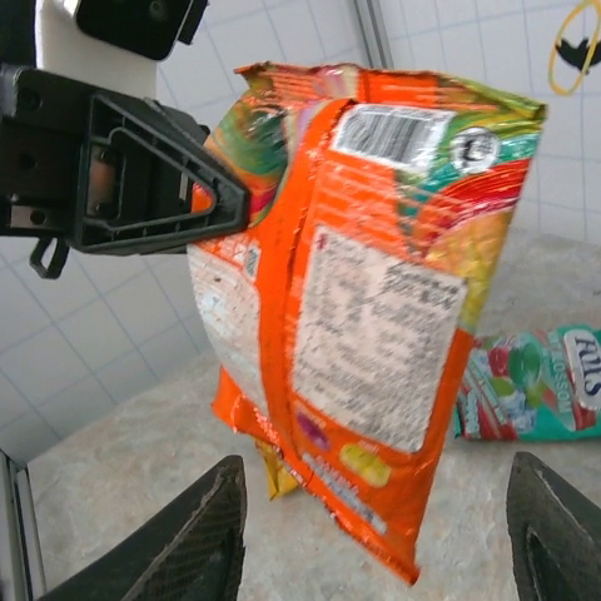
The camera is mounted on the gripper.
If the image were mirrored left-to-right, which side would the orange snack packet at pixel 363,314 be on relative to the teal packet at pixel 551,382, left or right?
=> right
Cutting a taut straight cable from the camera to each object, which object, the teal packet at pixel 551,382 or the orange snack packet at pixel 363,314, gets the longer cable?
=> the teal packet
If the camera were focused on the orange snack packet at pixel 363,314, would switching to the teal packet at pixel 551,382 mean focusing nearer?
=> no
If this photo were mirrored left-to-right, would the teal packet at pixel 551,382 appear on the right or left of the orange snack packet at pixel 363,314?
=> left
